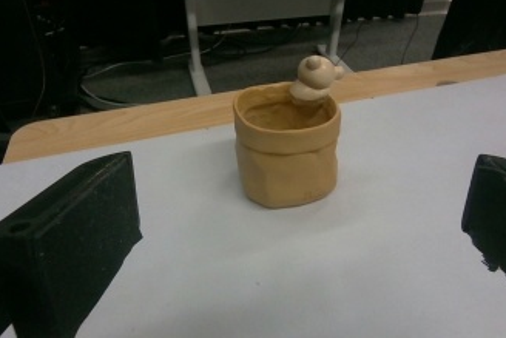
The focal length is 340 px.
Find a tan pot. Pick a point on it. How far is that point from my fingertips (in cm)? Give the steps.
Where the fingertips would meet: at (297, 175), depth ≈ 11.4 cm
Tan pot: at (287, 153), depth ≈ 22.9 cm
Forward = object depth - fingertip depth = 22.9 - 11.4 = 11.5 cm
Right of the fingertips ≈ 0.3 cm
Down from the fingertips ≈ -0.7 cm
Distance = √(forward² + right² + down²) = √(11.5² + 0.3² + (-0.7)²) = 11.5 cm
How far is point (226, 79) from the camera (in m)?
1.76
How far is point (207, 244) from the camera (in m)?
0.25
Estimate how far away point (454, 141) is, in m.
0.34
